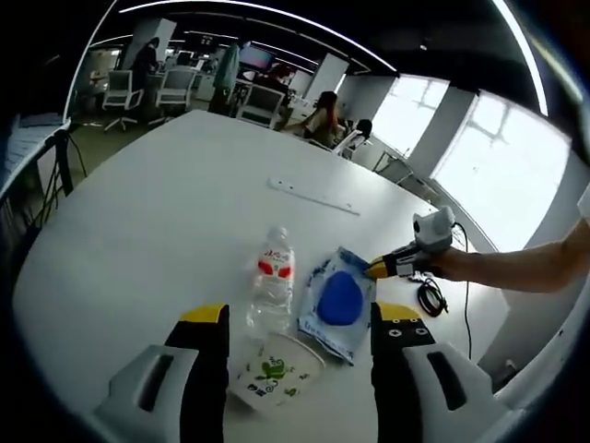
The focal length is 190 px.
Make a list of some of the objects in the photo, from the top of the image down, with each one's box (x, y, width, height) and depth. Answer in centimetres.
- computer monitor: [240, 46, 35, 25]; 221.6 cm
- office chair: [148, 68, 48, 57]; 178.9 cm
- office chair: [236, 85, 49, 43]; 212.4 cm
- office chair: [374, 156, 40, 29]; 146.7 cm
- white plastic strip: [268, 177, 92, 39]; 54.2 cm
- clear plastic bottle: [246, 227, 49, 111]; 20.8 cm
- blue and white packet: [298, 247, 78, 118]; 23.9 cm
- black coiled cable: [418, 277, 30, 40]; 40.3 cm
- white paper cup: [230, 333, 95, 79]; 13.7 cm

